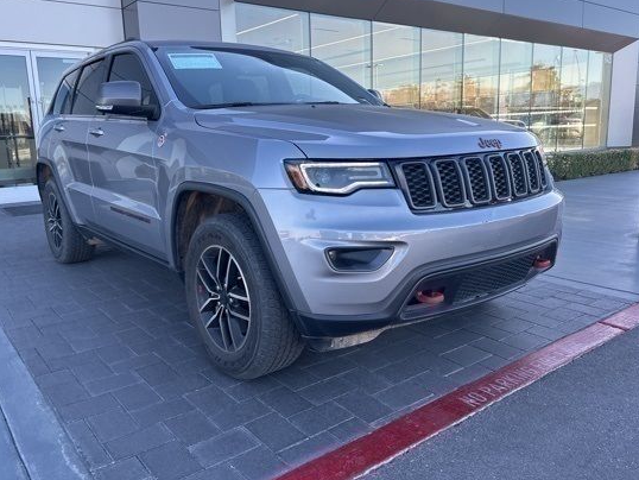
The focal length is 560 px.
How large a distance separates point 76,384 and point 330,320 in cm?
157

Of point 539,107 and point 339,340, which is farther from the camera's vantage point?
point 539,107

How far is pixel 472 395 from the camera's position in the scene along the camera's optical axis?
2.95 metres

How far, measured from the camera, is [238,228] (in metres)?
2.81

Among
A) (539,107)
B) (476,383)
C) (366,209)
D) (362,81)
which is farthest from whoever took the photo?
(539,107)

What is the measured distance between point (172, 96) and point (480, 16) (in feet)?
43.6

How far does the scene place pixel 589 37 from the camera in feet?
60.0

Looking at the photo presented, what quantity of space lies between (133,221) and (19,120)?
293 inches

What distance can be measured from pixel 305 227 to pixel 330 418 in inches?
38.5

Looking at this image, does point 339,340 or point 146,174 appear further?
point 146,174

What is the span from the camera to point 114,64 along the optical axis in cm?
431

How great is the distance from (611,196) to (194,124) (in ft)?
29.1

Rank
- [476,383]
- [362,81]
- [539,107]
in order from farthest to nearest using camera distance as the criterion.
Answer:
[539,107], [362,81], [476,383]

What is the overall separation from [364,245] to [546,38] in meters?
17.6

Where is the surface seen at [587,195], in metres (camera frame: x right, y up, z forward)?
(4.79, 0.80, 9.99)

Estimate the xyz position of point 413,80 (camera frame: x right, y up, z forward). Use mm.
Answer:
(2513, 4256, 14837)

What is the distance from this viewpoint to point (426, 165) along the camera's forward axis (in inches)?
105

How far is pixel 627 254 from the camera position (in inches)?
226

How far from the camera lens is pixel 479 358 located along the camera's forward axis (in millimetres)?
3400

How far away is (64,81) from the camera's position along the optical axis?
542 centimetres

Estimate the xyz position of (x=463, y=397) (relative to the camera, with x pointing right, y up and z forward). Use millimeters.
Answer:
(753, -821, 2931)

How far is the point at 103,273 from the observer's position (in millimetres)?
5297

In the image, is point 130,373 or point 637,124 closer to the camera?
point 130,373
